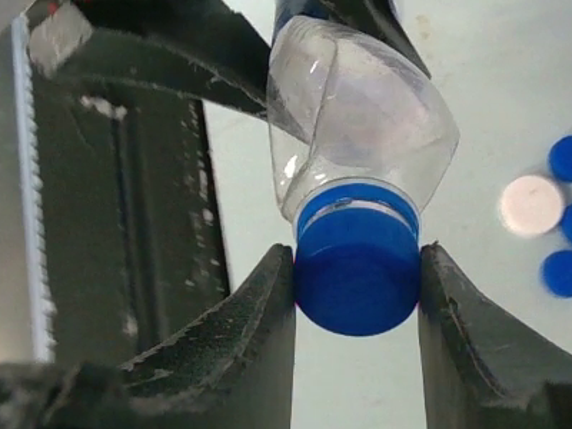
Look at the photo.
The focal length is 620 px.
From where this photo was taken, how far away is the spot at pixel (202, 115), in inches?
17.4in
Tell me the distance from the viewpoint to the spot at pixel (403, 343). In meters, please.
0.391m
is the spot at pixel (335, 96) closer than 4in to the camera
No
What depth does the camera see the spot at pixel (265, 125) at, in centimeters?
43.3cm
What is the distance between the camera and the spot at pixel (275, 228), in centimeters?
42.0cm
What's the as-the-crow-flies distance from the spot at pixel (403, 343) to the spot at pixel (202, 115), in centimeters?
21.0cm
